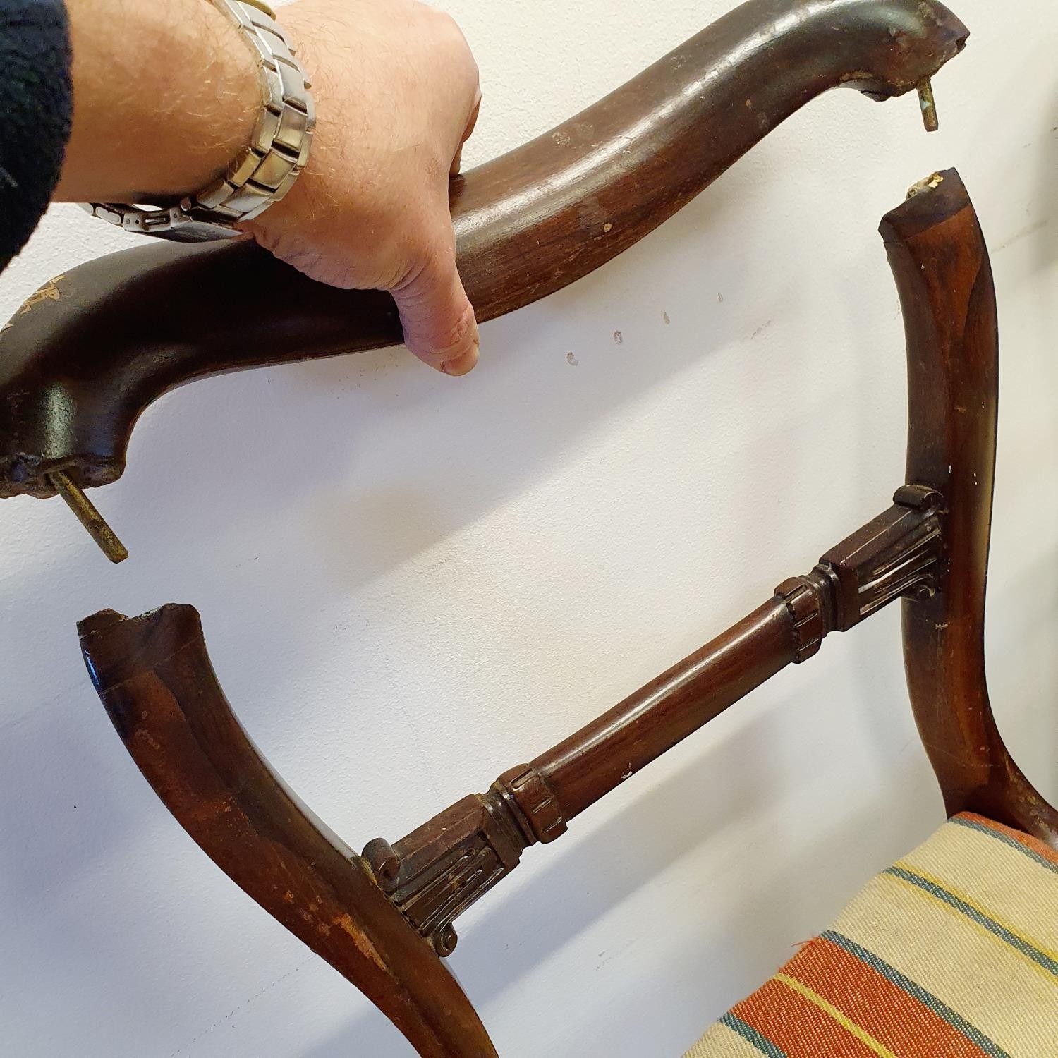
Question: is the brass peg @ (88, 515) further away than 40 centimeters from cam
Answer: Yes.

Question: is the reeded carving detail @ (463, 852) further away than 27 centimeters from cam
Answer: Yes.

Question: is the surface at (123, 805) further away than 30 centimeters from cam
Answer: Yes.

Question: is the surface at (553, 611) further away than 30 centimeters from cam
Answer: Yes.

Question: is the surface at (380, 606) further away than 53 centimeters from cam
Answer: Yes.

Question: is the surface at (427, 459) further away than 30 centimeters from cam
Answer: Yes.

